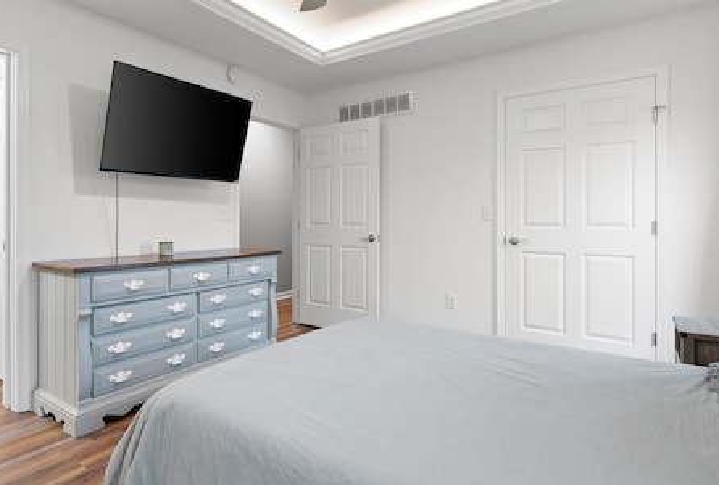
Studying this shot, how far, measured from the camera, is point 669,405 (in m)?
1.45

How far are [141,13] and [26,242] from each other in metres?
1.63

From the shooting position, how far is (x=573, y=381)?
5.30ft

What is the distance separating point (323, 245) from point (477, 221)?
5.00 feet

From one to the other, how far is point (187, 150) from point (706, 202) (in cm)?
348

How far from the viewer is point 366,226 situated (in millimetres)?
4309

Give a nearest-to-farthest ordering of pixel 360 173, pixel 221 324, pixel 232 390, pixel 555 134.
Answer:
pixel 232 390, pixel 221 324, pixel 555 134, pixel 360 173

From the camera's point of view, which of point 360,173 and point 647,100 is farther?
point 360,173

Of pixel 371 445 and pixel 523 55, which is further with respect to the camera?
pixel 523 55

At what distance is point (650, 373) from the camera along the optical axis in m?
1.75

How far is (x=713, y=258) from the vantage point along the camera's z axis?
3.19 m

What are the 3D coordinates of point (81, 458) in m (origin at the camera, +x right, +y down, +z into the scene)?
(-1.33, 1.02, 2.04)

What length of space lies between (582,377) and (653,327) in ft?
6.83

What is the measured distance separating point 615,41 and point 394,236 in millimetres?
2206

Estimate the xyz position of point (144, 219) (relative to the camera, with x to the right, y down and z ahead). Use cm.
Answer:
(-158, -17, 310)

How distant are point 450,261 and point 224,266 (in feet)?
6.44

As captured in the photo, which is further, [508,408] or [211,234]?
[211,234]

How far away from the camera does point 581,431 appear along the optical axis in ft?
4.10

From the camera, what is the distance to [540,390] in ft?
4.98

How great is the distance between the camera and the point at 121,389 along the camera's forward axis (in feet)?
8.02

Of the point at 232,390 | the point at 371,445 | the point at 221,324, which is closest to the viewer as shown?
the point at 371,445

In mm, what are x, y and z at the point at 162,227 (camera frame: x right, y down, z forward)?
(-1505, -112, 3242)

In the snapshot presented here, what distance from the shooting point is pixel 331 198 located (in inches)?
177
